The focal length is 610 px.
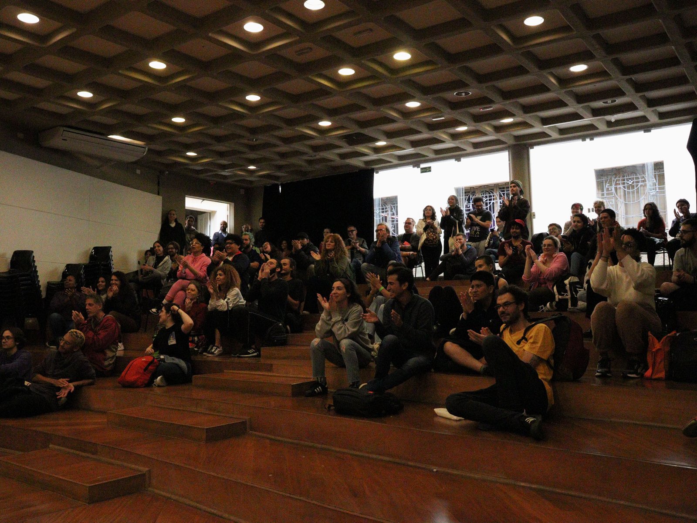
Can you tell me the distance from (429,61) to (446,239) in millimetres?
3059

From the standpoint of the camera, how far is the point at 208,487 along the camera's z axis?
327cm

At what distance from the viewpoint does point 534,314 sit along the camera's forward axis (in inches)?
225

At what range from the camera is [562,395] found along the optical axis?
3.84m

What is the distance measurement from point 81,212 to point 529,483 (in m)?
9.35

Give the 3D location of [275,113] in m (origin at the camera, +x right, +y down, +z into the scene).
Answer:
(-1.10, -2.23, 9.26)

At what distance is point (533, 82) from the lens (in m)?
8.30

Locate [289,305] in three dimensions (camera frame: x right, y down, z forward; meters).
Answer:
(-0.69, 0.51, 7.09)

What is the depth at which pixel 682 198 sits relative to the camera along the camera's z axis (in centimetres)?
856

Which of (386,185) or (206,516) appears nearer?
(206,516)

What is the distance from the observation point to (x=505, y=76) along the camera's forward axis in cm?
786

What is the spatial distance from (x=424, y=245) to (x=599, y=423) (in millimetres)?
5687

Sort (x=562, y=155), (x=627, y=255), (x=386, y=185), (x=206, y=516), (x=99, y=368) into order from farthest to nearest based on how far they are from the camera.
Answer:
(x=386, y=185)
(x=562, y=155)
(x=99, y=368)
(x=627, y=255)
(x=206, y=516)

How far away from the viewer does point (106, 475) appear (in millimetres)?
3576

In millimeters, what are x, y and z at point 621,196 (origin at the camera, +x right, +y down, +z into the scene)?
(4486, -1069, 10078)

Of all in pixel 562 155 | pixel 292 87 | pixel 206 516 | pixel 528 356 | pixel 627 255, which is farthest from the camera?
pixel 562 155

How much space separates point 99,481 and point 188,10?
482cm

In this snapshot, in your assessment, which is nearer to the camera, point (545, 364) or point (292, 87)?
point (545, 364)

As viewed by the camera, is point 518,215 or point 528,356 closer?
point 528,356

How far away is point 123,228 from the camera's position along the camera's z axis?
11117 millimetres

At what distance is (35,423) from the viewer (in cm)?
511

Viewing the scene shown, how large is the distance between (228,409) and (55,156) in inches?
290

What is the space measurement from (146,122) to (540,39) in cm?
581
